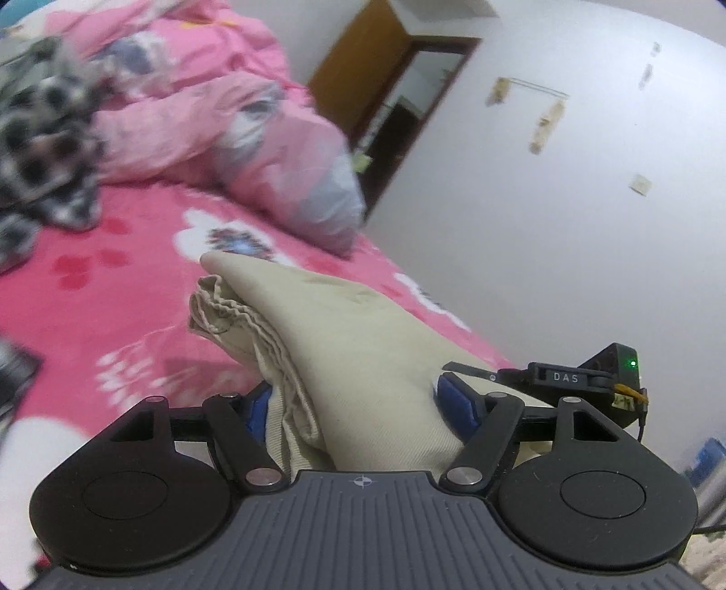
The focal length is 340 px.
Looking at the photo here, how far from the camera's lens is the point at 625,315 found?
3.559 ft

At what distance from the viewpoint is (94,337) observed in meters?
0.227

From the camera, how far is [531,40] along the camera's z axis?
156.0 centimetres

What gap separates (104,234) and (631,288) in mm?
1617

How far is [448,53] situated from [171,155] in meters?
2.691

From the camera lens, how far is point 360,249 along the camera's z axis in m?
1.011

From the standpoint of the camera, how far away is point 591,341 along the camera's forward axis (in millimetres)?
1176

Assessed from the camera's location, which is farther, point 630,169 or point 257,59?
point 630,169

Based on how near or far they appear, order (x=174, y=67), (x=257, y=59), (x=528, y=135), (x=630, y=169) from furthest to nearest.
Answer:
(x=528, y=135)
(x=630, y=169)
(x=257, y=59)
(x=174, y=67)

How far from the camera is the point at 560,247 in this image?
1.361 metres

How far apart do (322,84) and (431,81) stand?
1059 millimetres

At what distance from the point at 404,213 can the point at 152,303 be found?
1.977 metres

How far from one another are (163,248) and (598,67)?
215.2 centimetres

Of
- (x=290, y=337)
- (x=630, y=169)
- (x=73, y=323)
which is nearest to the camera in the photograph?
(x=290, y=337)

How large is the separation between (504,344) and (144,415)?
158.3 centimetres

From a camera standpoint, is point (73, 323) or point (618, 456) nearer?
point (618, 456)

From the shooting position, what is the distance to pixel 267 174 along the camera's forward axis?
0.691 m

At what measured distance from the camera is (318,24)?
200.0 centimetres

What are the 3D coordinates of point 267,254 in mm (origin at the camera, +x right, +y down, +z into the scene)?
(-174, -80, 592)

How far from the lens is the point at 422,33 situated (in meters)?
2.322

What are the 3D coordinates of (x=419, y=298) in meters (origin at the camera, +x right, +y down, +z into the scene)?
(0.144, -0.001, 0.892)

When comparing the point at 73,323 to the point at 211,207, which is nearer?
the point at 73,323

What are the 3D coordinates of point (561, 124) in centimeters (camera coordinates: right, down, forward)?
(104.0, -92.1, 140.5)
